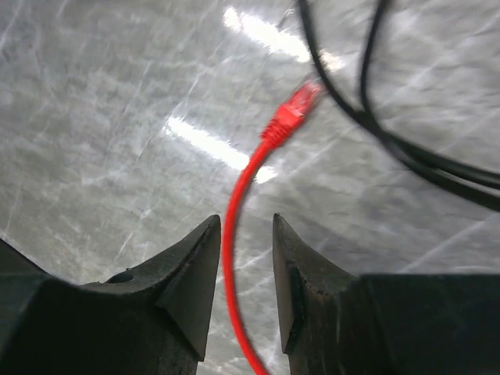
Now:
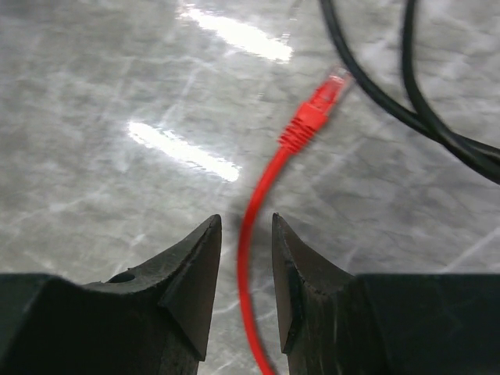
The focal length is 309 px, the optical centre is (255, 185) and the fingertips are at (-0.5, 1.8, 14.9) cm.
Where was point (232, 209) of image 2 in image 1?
[221, 193]
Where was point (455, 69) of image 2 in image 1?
[422, 80]
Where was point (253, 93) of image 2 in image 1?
[244, 94]
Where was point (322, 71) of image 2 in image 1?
[302, 78]
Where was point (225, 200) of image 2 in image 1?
[217, 185]
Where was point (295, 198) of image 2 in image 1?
[275, 188]
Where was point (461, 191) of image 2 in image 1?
[424, 193]
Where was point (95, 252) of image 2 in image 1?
[113, 222]
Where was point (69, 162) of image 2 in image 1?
[99, 144]
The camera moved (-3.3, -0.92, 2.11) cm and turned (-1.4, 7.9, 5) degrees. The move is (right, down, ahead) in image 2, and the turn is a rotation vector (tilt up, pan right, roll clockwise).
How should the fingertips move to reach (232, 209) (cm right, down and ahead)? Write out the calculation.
In image 1: (221, 193)
Lens distortion: small
With the camera's turn undone = (221, 193) rotated by (1.4, -7.9, -5) degrees = (178, 190)
Shift in x = 178 - 232 = -54 px
Pixels from centre = 178 - 255 = -77 px
Depth = (focal length · move right - pixels from centre · move ahead) / shift = (309 · (-3.3) - (-77) · 2.11) / (-54) = (-1019.7 - (-162.47)) / (-54) = -857.23 / (-54) = 15.9 cm
Right of the camera = (x - centre x) · depth / focal length = (232 - 255) · 15.9 / 309 = -1.2 cm
Down from the camera = (y - centre y) · depth / focal length = (209 - 185) · 15.9 / 309 = 1.2 cm
From the fingertips = (right, down, depth) - fingertips = (-1.2, 1.2, 15.9) - (-0.5, 1.8, 14.9) = (-0.7, -0.6, 1.0) cm
Would closing now pinch that exact spot? maybe
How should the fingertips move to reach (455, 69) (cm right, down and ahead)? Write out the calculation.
In image 1: (422, 80)
Lens distortion: small
With the camera's turn undone = (422, 80) rotated by (1.4, -7.9, -5) degrees = (362, 66)
Shift in x = 362 - 455 = -93 px
Pixels from centre = 362 - 255 = 107 px
Depth = (focal length · move right - pixels from centre · move ahead) / shift = (309 · (-3.3) - 107 · 2.11) / (-93) = (-1019.7 - 225.77) / (-93) = -1245.47 / (-93) = 13.4 cm
Right of the camera = (x - centre x) · depth / focal length = (455 - 255) · 13.4 / 309 = 8.7 cm
Down from the camera = (y - centre y) · depth / focal length = (69 - 185) · 13.4 / 309 = -5.0 cm
From the fingertips = (right, down, depth) - fingertips = (8.7, -5.0, 13.4) - (-0.5, 1.8, 14.9) = (9.2, -6.8, -1.5) cm
Would closing now pinch that exact spot? no
